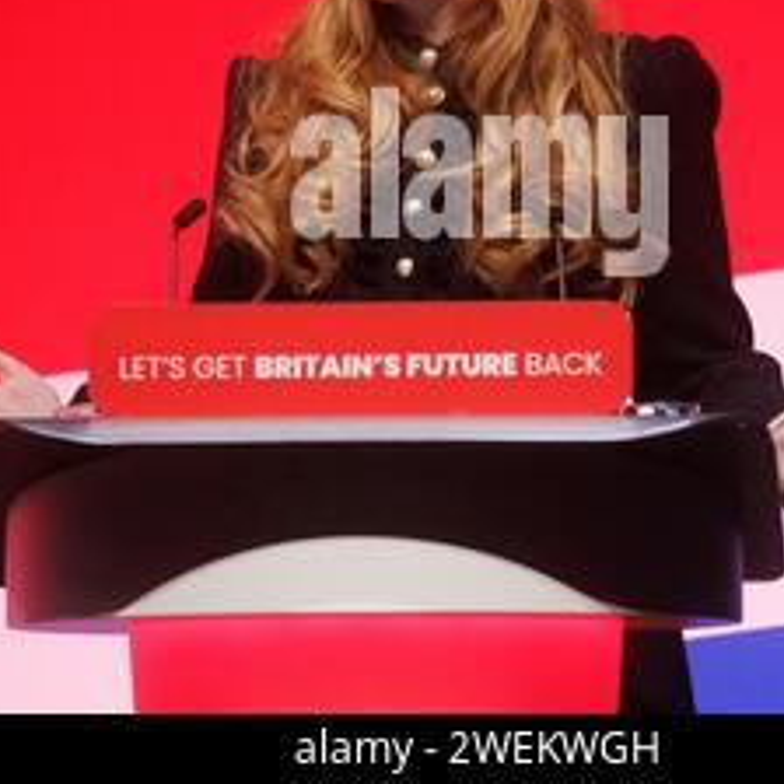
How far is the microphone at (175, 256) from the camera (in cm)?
436.3
